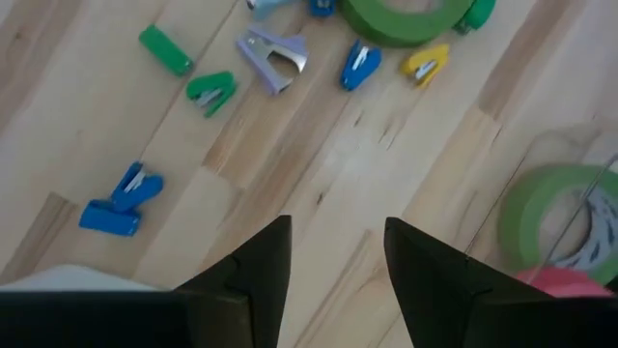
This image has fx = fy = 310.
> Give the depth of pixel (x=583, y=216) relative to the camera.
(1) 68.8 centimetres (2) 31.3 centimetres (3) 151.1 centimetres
2
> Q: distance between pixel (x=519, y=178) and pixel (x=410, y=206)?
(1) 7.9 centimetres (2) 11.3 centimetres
2
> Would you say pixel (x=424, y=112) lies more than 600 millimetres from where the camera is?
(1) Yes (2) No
2
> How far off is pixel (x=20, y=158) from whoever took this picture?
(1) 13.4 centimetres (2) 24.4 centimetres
2
